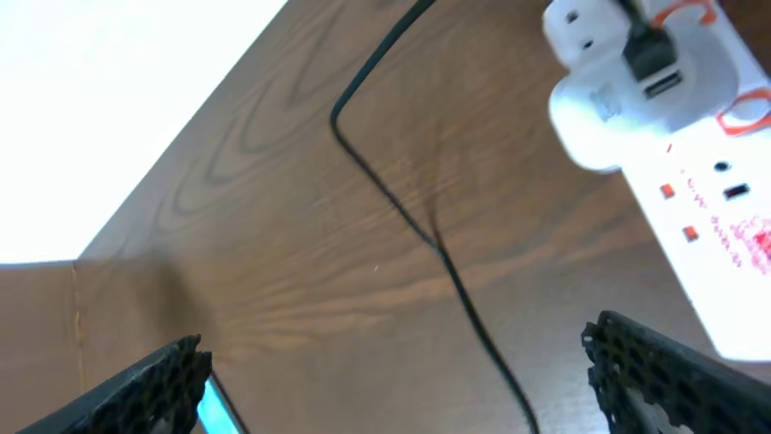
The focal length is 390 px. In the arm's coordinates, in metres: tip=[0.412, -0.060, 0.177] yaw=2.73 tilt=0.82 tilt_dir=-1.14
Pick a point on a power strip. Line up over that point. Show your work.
Power strip: at (683, 138)
Going straight down, the gripper lands at: (574, 291)
Offset right in the picture ≈ 0.057 m
Offset up in the picture ≈ 0.079 m
Picture right, in the arm's axes = (cos(yaw), sin(yaw)) = (cos(2.73), sin(2.73)) = (-0.916, 0.400)
Picture up, in the arm's axes = (-sin(yaw), cos(yaw)) = (-0.400, -0.916)
Move = offset right * picture right + offset up * picture up = 0.057 * (-0.916, 0.400) + 0.079 * (-0.400, -0.916) = (-0.084, -0.050) m
New position = tip + move = (0.412, -0.060) + (-0.084, -0.050) = (0.328, -0.110) m
Distance to move = sqrt((-0.084)^2 + (-0.050)^2) = 0.098 m
Lined up to begin with (within 0.02 m)? 0.098 >= 0.02, so no
